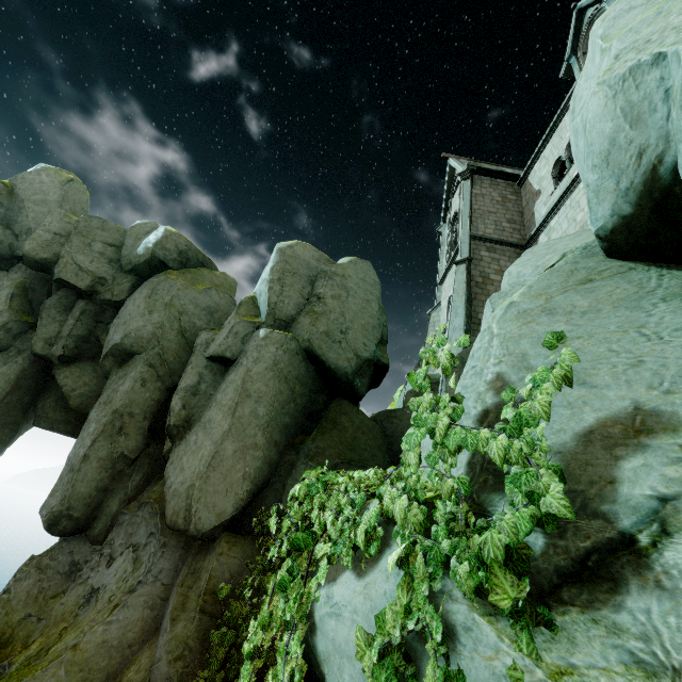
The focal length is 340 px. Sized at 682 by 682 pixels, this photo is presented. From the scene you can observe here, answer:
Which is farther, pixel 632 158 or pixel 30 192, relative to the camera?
pixel 30 192

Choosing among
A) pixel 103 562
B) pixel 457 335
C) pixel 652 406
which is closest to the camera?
pixel 652 406

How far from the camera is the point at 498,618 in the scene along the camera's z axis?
5.31 feet

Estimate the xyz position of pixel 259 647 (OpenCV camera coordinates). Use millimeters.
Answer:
(-861, 3238, 3604)

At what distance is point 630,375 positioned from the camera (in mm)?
2055

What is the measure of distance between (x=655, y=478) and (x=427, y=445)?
2188 mm

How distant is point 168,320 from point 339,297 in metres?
5.13

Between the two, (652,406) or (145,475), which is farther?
(145,475)

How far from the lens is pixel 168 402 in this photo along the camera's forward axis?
9.80m

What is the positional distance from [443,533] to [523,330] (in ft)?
5.30

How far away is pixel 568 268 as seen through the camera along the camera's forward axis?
304 centimetres

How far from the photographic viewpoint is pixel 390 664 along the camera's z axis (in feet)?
6.22

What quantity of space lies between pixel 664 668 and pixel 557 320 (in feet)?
6.43

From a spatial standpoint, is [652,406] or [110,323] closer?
[652,406]

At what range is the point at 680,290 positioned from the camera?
2316 mm

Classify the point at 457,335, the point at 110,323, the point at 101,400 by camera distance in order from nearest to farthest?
the point at 101,400, the point at 110,323, the point at 457,335

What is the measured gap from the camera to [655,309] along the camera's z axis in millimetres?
2268

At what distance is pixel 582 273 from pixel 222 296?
11.3m

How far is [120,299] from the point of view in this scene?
11453 millimetres

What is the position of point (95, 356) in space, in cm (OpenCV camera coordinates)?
(-830, 52, 1152)

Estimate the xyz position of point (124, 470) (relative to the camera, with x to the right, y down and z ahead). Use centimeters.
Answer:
(-567, 338, 891)

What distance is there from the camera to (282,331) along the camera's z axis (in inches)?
345

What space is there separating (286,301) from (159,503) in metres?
5.99
